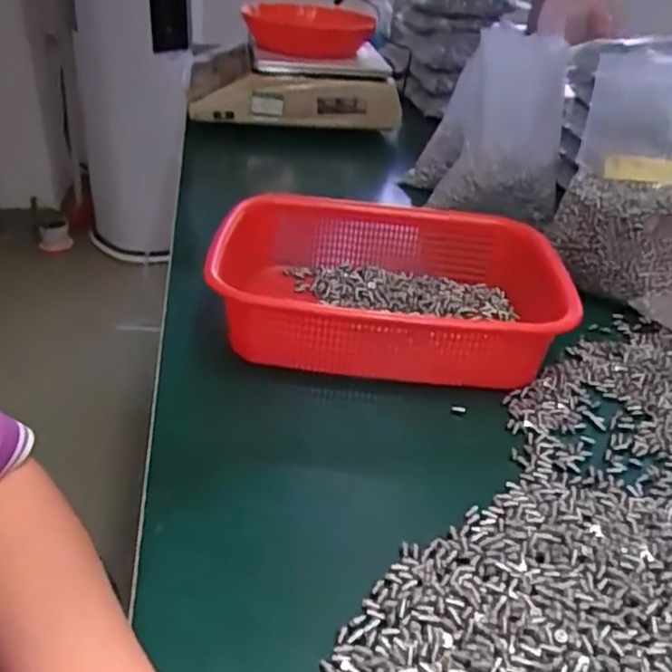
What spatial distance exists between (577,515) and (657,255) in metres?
0.30

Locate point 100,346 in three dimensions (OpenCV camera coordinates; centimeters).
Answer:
(-70.5, 3.1, 201.3)

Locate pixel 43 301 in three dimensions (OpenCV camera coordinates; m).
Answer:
(-0.909, -0.109, 2.098)

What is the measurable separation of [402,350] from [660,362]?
21.2cm

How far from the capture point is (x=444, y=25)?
112.0 centimetres

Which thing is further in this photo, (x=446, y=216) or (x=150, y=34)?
(x=150, y=34)

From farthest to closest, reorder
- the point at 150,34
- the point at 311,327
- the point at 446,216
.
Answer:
the point at 150,34 → the point at 446,216 → the point at 311,327

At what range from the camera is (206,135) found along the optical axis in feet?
3.75

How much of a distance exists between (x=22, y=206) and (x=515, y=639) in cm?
216.8

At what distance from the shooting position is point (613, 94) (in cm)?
73.1

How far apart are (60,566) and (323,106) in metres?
0.78

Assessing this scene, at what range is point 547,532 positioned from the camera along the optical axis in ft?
1.32

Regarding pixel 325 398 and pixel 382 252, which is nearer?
pixel 325 398

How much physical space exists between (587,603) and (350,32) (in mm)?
852

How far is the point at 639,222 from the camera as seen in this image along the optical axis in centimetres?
61.0

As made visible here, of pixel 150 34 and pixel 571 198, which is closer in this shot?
pixel 571 198

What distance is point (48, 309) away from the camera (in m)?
2.10

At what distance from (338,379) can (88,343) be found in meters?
1.69

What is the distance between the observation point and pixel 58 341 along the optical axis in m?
2.08

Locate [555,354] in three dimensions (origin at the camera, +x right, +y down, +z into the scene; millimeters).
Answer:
(186, 16, 572)

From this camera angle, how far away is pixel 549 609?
1.159 feet

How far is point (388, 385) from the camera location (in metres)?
0.52

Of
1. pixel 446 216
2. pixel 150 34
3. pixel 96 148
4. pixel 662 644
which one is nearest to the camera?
pixel 662 644
